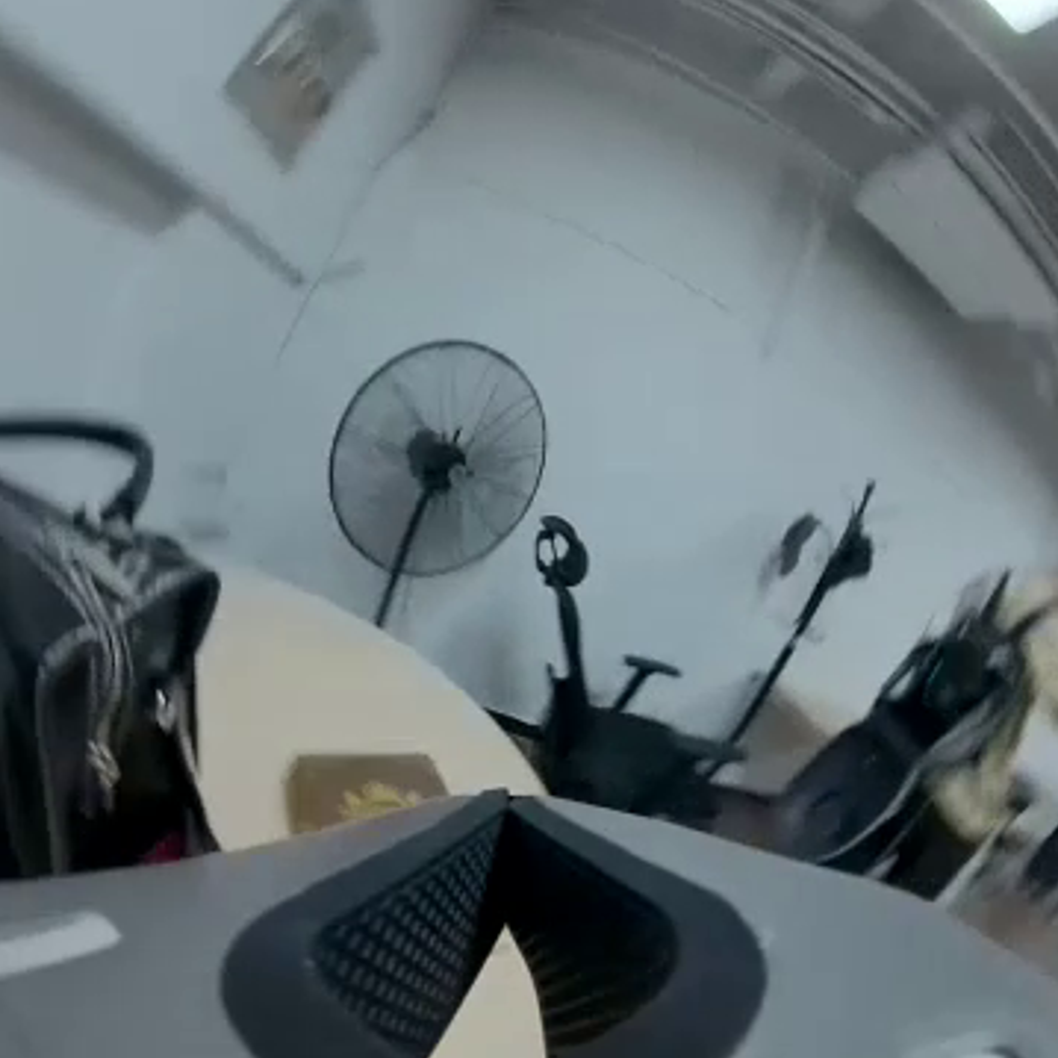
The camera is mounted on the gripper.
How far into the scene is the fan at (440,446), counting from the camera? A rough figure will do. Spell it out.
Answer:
five feet
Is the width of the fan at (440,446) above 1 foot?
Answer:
yes
